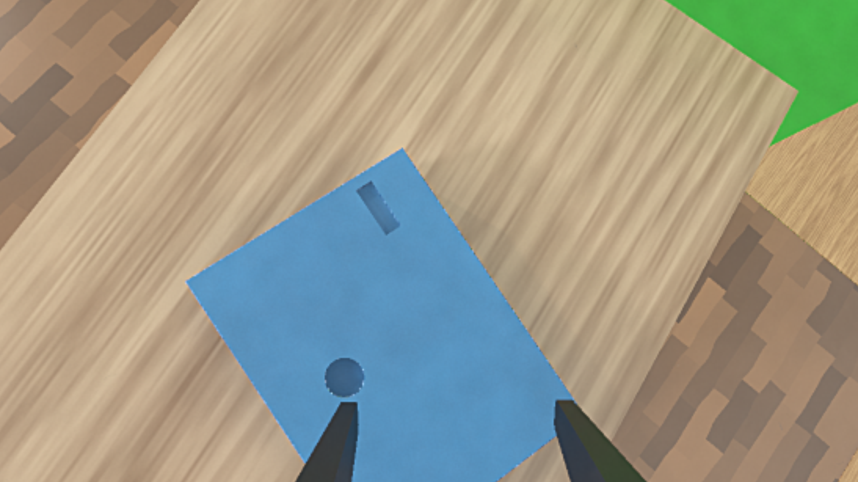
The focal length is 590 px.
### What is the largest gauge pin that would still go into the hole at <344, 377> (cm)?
1.6

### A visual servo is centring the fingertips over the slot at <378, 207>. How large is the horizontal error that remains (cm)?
8.3

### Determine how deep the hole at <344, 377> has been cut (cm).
0.7

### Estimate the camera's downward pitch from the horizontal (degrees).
76

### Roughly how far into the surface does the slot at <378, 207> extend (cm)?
0.3

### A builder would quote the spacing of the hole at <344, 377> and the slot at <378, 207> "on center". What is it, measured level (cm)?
7.2

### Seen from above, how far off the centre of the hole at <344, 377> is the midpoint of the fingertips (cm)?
3.7

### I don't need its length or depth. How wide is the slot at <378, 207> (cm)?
0.8

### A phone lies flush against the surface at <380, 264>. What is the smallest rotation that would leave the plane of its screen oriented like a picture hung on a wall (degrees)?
90

